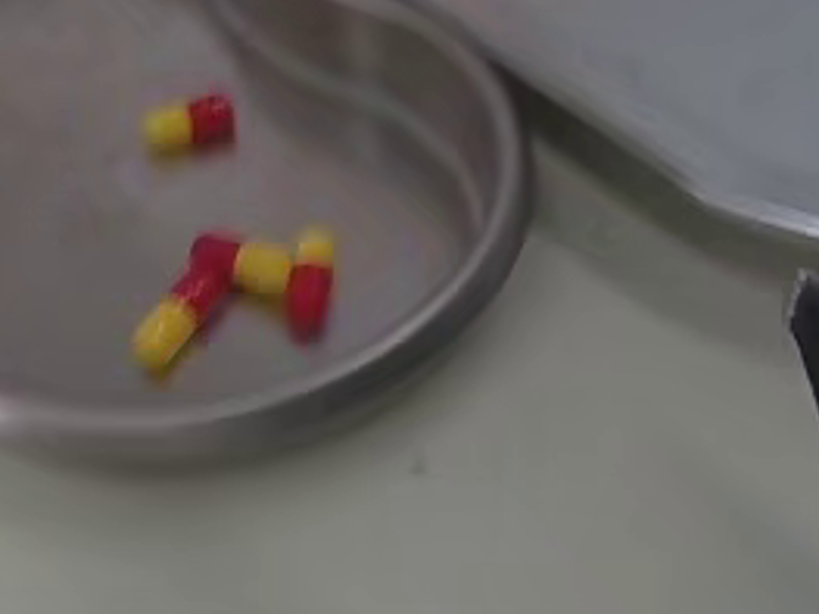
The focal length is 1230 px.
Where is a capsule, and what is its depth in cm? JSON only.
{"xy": [207, 123], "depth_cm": 24.3}
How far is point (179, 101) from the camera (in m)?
0.255
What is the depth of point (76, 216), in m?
0.238
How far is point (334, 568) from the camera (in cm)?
17.7
